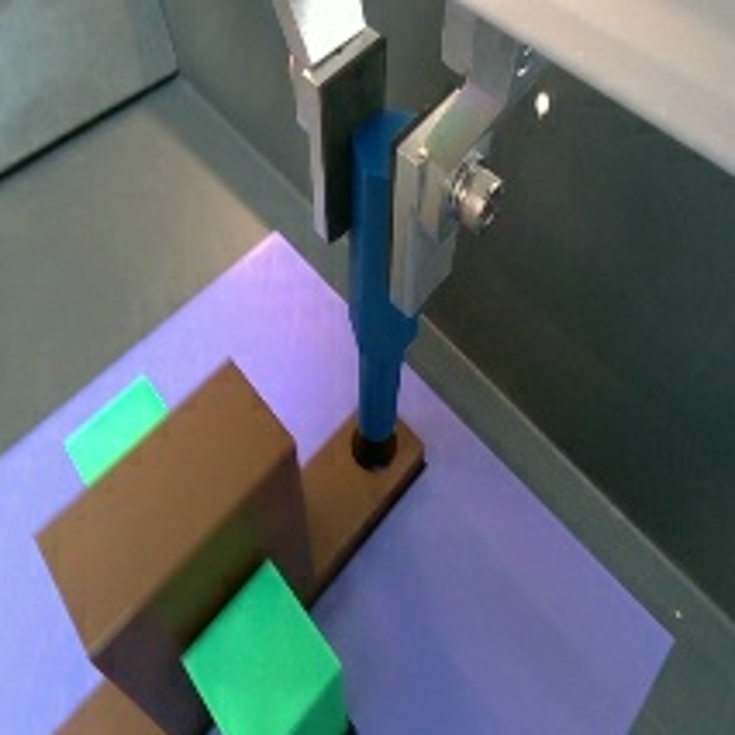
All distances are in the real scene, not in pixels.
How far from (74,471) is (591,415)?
0.803 feet

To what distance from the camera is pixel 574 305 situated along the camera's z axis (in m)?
0.267

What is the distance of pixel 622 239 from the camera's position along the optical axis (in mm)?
242

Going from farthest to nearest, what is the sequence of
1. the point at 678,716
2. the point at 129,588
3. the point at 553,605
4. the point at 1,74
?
the point at 1,74, the point at 678,716, the point at 553,605, the point at 129,588

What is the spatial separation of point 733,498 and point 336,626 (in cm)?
17.8

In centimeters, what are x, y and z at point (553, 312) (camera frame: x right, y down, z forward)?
(9.5, -2.1, 27.6)

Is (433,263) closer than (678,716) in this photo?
Yes

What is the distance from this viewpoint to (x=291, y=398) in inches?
9.59

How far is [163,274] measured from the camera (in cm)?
35.2

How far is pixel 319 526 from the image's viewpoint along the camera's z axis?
0.207 m

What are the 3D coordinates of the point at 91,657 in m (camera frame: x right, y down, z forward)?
(-0.061, 0.048, 0.117)

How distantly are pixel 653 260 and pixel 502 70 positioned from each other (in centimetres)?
16.4

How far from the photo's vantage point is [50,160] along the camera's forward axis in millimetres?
407

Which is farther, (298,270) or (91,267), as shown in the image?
(91,267)

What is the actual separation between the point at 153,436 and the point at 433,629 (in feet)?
0.376

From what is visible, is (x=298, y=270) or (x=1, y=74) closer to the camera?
(x=298, y=270)

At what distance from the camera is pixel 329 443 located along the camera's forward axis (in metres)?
0.223

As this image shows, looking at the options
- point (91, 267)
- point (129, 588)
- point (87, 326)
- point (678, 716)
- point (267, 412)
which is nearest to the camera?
point (129, 588)

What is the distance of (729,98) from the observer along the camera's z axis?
0.194 feet

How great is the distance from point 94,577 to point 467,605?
131mm

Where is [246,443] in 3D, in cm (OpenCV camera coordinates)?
(-3.2, 1.5, 14.1)

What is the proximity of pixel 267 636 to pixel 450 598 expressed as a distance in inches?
3.30

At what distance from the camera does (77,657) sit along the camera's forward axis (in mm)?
192
